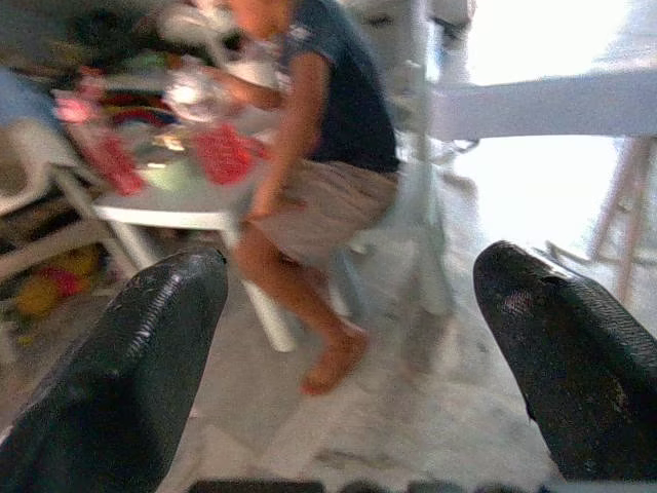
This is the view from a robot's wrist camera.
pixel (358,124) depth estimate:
88.4 cm
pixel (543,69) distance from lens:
30.1 cm
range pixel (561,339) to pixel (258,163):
103.0 cm
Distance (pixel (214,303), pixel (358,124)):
83.7 cm
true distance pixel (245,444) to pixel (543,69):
94.5 cm
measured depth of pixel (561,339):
7.1 cm
